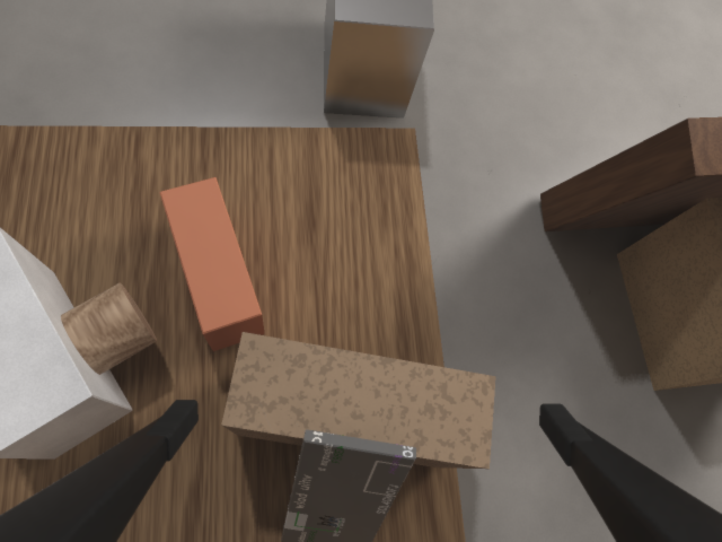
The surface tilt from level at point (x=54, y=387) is 0 deg.
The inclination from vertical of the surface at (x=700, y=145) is 77 deg.
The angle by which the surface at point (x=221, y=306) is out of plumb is 90 deg.
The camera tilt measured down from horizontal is 70 deg.
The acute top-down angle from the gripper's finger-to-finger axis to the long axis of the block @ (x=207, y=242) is 68 deg.
